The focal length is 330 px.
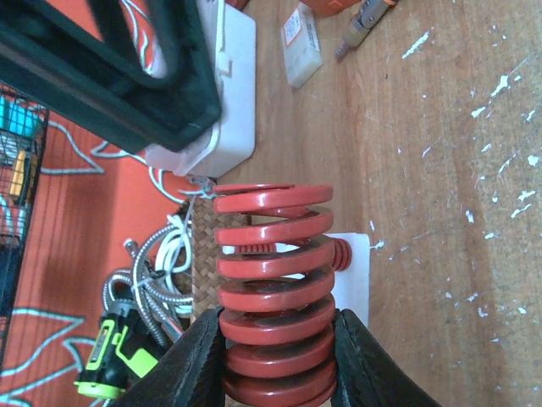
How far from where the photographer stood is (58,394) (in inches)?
18.24

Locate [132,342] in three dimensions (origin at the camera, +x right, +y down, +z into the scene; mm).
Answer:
(-191, 178, 433)

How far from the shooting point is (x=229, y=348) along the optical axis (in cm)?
7.5

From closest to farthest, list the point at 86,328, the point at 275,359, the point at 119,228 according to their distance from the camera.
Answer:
the point at 275,359, the point at 86,328, the point at 119,228

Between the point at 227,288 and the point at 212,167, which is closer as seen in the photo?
the point at 227,288

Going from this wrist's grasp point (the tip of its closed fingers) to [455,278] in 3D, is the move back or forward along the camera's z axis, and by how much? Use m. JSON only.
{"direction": "forward", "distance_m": 0.132}

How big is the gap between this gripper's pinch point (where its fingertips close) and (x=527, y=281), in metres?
0.18

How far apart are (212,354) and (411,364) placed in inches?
8.83

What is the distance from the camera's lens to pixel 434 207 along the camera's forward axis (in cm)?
24.7

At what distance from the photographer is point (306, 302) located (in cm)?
7.1

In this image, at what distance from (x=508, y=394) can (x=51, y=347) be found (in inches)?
21.46

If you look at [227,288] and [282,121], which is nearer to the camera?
[227,288]

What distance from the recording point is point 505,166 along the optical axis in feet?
0.69

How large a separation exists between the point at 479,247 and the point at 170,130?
21.9 cm

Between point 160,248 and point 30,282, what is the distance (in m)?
0.20

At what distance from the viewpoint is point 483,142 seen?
0.733 feet

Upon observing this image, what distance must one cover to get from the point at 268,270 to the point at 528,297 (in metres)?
0.20

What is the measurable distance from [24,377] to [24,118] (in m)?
0.35

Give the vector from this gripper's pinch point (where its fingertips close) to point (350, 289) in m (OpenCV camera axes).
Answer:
(0.063, 0.038, 0.192)

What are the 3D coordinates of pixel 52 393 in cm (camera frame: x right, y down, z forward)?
(-31.7, 26.2, 46.0)

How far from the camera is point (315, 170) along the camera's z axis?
1.222ft

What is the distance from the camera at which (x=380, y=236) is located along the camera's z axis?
285mm

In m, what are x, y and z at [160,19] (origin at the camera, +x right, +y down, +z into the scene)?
(-0.022, -0.036, 0.062)

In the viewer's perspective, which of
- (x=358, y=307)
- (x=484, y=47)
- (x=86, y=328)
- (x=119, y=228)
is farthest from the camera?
(x=119, y=228)

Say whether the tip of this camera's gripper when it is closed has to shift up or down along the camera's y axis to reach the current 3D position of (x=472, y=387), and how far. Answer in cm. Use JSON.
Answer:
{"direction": "down", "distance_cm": 8.1}

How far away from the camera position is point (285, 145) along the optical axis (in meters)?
0.43
